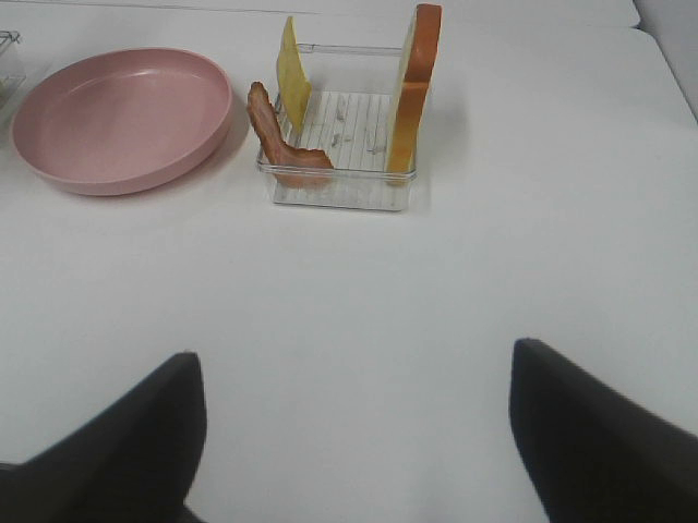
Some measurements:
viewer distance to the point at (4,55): 631 millimetres
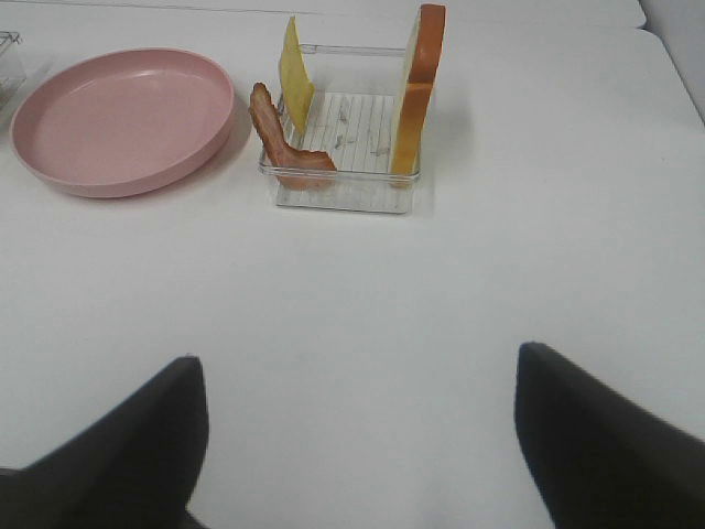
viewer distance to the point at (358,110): 569 millimetres
